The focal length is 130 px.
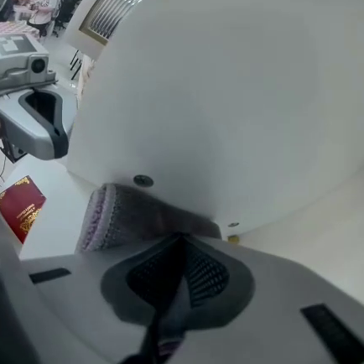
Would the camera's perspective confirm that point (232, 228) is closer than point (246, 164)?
No

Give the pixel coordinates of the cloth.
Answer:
(124, 212)

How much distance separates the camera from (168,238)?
0.102 meters

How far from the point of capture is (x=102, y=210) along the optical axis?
0.088 metres

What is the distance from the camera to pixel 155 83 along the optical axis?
0.141 feet

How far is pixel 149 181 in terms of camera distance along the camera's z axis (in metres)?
0.090

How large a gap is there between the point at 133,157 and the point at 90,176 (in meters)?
0.046

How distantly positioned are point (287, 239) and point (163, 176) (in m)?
0.191

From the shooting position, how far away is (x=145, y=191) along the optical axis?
99 millimetres

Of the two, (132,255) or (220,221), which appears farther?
(220,221)

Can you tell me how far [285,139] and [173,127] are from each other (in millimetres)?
67

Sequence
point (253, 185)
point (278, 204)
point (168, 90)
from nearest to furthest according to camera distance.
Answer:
point (168, 90) → point (253, 185) → point (278, 204)

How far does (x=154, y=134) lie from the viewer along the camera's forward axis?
0.203 ft

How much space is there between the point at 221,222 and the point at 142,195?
101 mm

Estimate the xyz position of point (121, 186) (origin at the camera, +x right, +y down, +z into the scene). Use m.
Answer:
(-0.046, 0.004, 0.093)

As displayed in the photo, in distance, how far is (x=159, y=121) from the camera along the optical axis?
0.186 ft

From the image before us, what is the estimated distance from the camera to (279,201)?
0.115 m

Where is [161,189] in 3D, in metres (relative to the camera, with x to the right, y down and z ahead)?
(-0.016, 0.006, 0.097)
